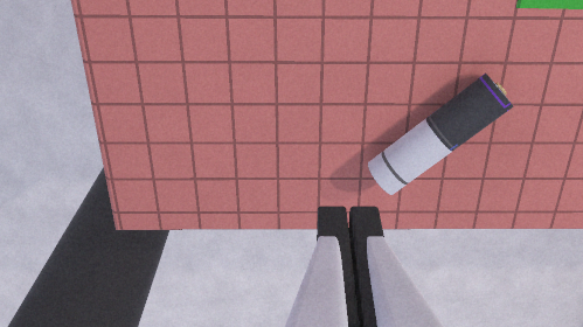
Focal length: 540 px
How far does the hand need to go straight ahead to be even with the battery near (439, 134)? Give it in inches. 3.9 inches
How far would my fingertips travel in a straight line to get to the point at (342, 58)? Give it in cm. 11.6 centimetres
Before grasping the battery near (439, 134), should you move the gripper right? yes
